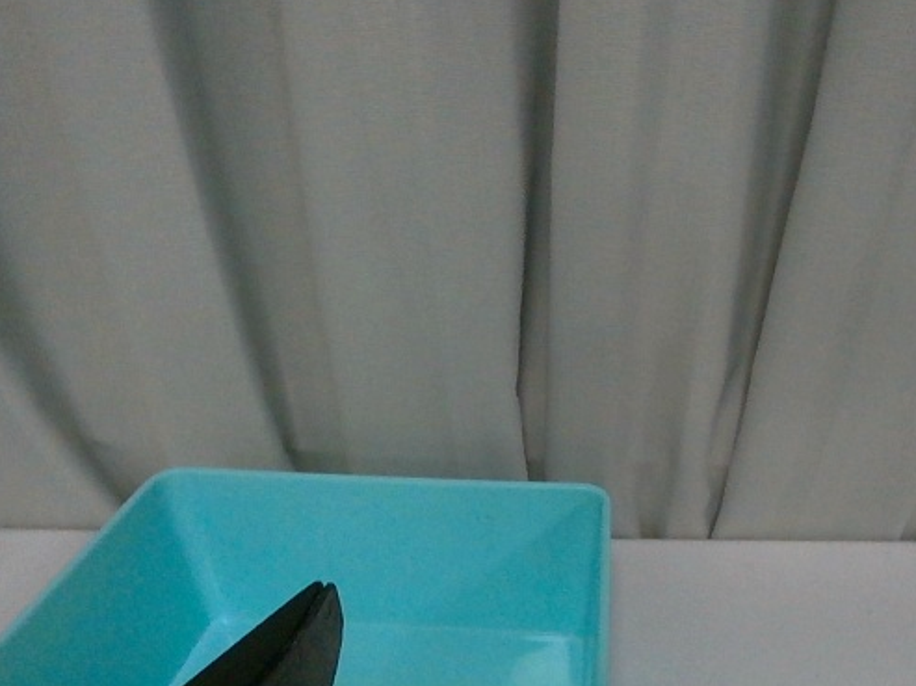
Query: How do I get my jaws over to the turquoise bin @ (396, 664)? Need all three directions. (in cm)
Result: The move is 10.0 cm to the left, 24.9 cm down and 21.6 cm forward.
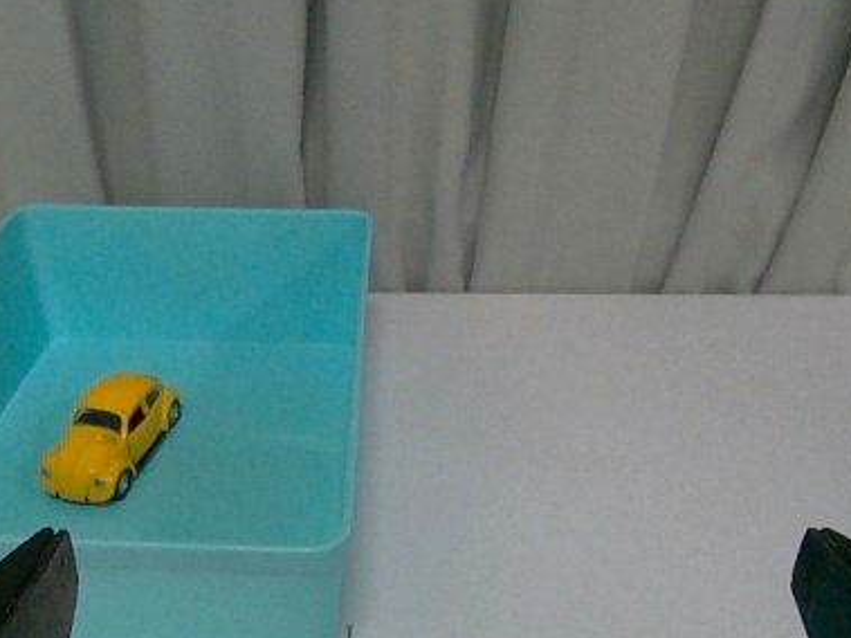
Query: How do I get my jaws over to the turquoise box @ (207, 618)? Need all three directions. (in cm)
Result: The move is 5.9 cm to the left, 18.9 cm down and 16.5 cm forward.
